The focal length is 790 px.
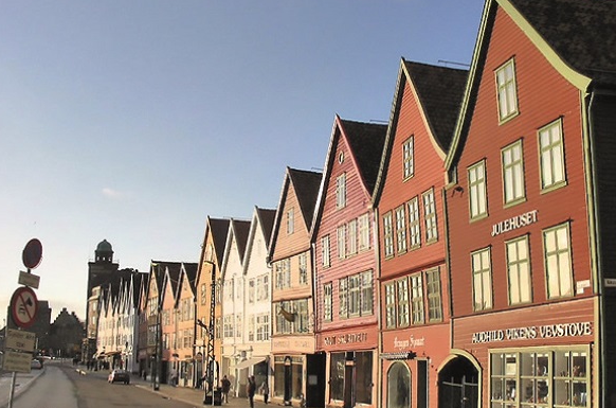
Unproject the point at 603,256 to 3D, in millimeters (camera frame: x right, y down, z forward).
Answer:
(7170, 1283, 19126)

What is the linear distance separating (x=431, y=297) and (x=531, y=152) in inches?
353

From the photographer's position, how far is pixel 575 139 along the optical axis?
66.7 feet

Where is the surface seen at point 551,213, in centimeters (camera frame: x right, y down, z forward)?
(654, 26, 2120)

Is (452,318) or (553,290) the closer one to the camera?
(553,290)

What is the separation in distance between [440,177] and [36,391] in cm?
3324

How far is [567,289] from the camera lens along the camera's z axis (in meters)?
20.4

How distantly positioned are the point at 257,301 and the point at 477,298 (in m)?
30.8

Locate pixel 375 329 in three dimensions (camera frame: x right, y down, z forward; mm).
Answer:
(2998, 5571, 35166)

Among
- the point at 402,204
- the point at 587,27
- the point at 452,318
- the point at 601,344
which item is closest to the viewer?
the point at 601,344

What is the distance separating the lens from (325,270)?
4228 centimetres

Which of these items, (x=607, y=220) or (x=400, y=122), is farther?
(x=400, y=122)

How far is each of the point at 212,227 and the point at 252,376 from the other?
2632cm

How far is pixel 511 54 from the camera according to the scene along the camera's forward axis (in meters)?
23.7

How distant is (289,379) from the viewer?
4606cm

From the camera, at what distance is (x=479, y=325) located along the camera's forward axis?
81.7 ft

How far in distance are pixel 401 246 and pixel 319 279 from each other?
36.9 feet

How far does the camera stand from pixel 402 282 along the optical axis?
3255cm

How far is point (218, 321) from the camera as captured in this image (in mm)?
63254

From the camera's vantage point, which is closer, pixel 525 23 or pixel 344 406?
pixel 525 23

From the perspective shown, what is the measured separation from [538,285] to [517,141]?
4.34 meters

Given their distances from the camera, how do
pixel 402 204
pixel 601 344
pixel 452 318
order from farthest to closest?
pixel 402 204, pixel 452 318, pixel 601 344

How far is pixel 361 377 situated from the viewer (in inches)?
1438
